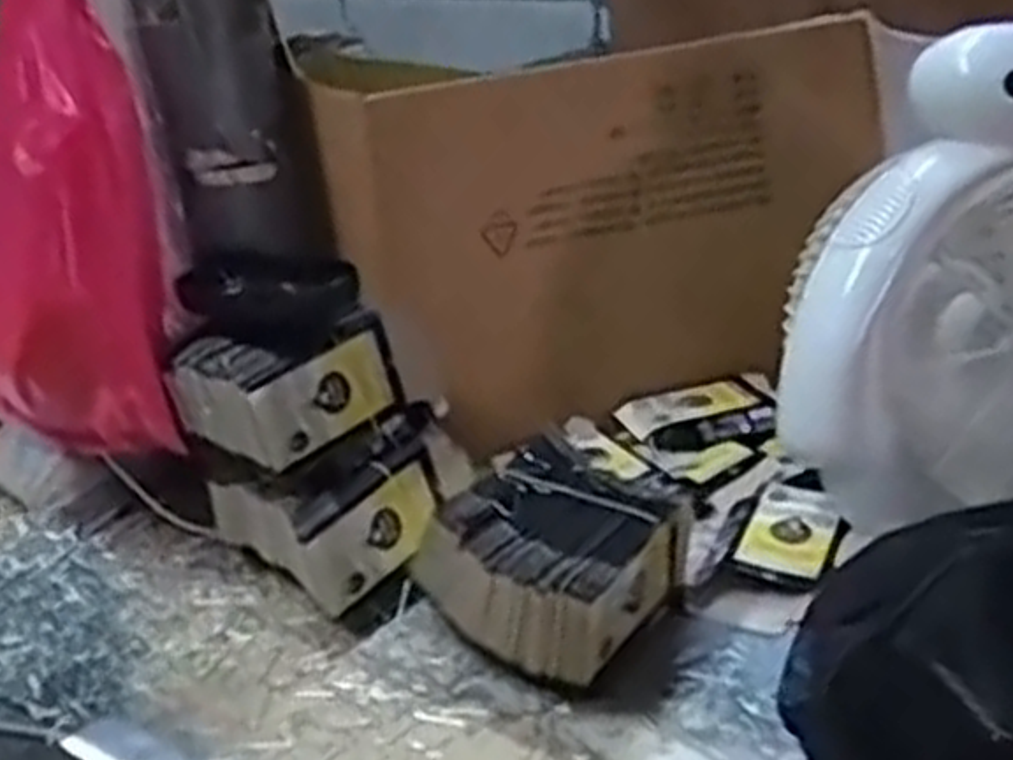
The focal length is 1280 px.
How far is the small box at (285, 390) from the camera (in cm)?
71.7
